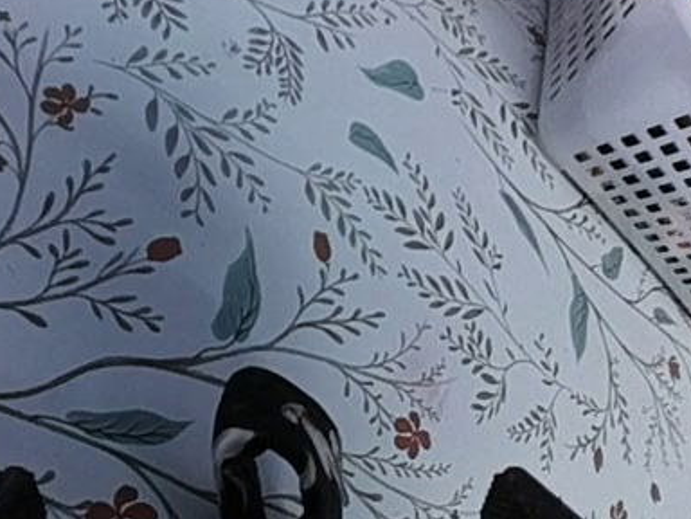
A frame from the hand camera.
the point at (81,399) distance from viewpoint = 5.1 in
depth order the point at (438,240) vs the point at (240,76) - farther = the point at (438,240)
distance camera to the point at (128,492) = 5.1 in
distance camera to the point at (29,103) = 5.6 in
